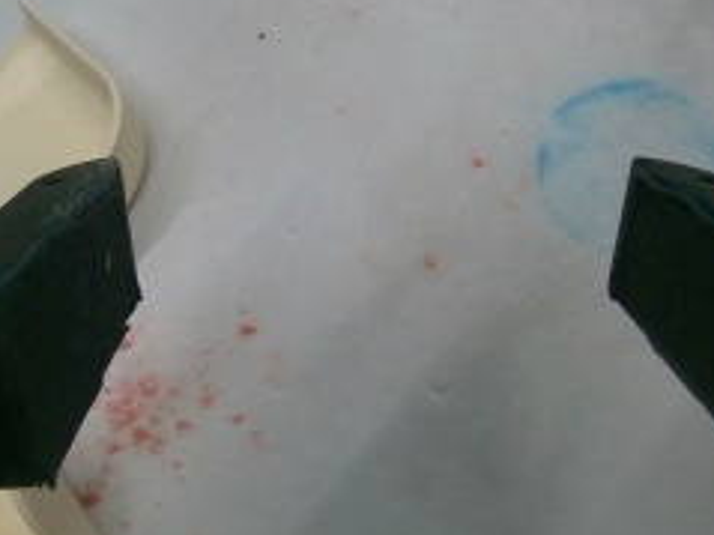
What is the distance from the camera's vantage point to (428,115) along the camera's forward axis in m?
0.171

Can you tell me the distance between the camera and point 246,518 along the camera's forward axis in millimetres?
137

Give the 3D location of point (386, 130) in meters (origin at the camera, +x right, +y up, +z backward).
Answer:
(0.008, 0.037, -0.172)

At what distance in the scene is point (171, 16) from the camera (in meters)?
0.215

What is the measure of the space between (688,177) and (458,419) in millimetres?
67

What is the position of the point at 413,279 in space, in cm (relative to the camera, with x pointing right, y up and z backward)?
(1.3, -0.3, -15.1)

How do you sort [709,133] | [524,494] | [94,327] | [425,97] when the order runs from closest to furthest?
1. [94,327]
2. [524,494]
3. [709,133]
4. [425,97]

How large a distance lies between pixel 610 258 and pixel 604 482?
0.047 meters

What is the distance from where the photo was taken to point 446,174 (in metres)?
0.161

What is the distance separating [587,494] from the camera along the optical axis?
0.407 ft

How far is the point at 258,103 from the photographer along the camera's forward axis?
0.615 ft

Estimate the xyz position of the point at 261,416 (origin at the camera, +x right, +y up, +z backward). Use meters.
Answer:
(-0.021, -0.033, -0.146)

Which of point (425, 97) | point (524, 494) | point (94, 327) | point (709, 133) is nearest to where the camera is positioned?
point (94, 327)

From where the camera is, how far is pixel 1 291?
69mm

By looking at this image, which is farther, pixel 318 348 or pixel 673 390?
pixel 318 348

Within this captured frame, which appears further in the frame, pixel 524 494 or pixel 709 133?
pixel 709 133

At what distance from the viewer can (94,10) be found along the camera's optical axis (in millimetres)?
228

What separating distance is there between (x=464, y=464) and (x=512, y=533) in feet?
0.049

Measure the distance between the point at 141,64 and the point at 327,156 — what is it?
0.264ft

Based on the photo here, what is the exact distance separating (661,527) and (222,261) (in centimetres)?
11.2

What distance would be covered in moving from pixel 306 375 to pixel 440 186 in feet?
0.184

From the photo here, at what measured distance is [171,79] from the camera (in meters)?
0.201

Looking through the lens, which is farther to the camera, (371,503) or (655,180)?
(371,503)
